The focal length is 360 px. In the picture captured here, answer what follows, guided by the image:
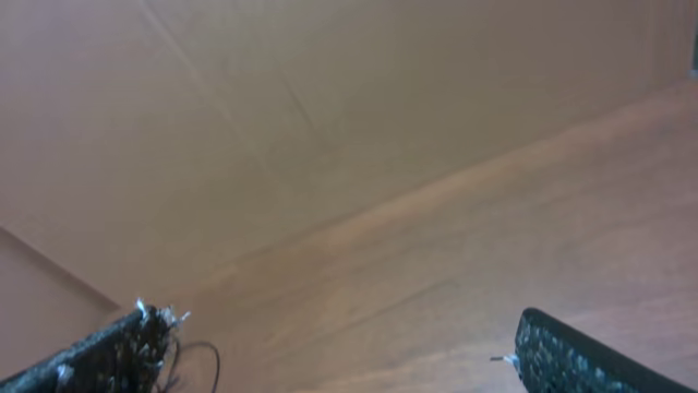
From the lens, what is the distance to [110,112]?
0.680 metres

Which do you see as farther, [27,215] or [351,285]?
[27,215]

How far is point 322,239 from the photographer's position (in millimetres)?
826

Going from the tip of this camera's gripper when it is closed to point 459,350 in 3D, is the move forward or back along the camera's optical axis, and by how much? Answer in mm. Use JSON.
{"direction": "forward", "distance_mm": 399}

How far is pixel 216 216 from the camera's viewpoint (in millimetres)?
839

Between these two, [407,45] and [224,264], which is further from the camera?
[224,264]

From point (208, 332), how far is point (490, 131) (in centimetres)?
74.0

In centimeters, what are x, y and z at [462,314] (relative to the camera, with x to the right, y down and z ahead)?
(17.6, 18.0, 52.9)

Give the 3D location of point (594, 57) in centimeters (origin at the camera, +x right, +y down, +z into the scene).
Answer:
(44.2, -24.4, 62.2)

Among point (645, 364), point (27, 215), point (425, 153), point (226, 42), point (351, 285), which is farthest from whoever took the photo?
point (27, 215)

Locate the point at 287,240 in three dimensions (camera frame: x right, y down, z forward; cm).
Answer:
(-14.6, 11.4, 88.4)

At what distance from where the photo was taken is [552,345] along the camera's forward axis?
0.079 m

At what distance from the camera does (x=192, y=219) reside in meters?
0.844

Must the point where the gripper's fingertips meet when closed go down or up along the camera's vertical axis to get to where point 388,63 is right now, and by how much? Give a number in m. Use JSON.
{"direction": "up", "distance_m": 0.269}

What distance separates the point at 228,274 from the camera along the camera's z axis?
3.003 ft

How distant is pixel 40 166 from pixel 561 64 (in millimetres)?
1061

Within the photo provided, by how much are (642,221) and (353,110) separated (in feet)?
1.604

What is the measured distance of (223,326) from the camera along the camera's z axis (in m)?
0.778

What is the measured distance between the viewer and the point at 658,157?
55.6 cm

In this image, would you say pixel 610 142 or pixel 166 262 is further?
pixel 166 262

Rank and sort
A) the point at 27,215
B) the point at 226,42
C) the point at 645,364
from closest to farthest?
the point at 645,364
the point at 226,42
the point at 27,215

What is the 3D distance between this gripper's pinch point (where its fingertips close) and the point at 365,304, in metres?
0.562

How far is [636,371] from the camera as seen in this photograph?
62 millimetres

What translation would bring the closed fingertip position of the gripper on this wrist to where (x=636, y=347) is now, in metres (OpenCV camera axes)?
(0.332, 0.140, 0.306)

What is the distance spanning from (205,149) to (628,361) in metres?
0.759

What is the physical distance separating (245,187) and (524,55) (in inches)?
23.91

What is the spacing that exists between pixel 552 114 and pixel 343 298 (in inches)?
21.23
